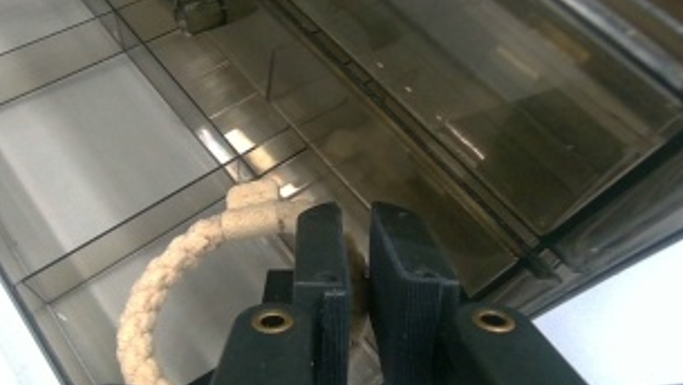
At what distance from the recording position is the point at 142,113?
0.532ft

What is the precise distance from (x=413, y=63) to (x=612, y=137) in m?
0.034

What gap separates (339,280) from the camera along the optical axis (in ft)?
0.232

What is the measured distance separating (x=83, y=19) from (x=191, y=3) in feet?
0.286

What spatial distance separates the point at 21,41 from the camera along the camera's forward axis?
168mm

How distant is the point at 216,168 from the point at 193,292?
4.2 cm

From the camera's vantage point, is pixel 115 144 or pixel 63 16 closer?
pixel 115 144

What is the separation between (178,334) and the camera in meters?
0.128

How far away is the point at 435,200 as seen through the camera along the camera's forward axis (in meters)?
0.084

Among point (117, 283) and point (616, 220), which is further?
point (117, 283)

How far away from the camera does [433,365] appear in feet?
0.247

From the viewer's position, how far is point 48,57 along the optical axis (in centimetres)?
16.6

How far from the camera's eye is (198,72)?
0.172 m

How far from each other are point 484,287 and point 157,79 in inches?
5.38

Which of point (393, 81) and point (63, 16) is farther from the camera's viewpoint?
point (63, 16)

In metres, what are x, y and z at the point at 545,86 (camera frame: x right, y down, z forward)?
(0.028, -0.015, 0.070)

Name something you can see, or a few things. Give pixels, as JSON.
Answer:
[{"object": "ring", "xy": [164, 269]}]

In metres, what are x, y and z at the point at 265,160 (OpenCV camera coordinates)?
(-0.025, -0.011, 0.159)
